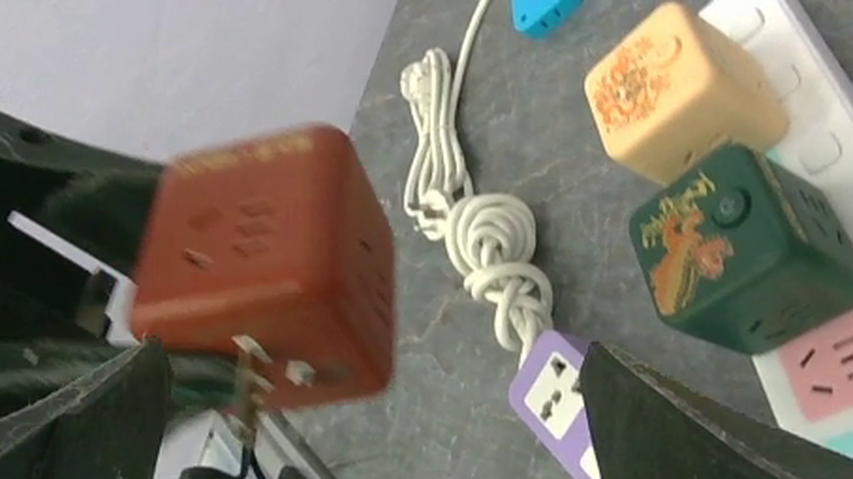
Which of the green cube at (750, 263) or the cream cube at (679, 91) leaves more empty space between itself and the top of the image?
The green cube.
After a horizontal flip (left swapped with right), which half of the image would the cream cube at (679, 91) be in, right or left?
Left.
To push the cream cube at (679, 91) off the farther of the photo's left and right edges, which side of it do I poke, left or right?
Right.
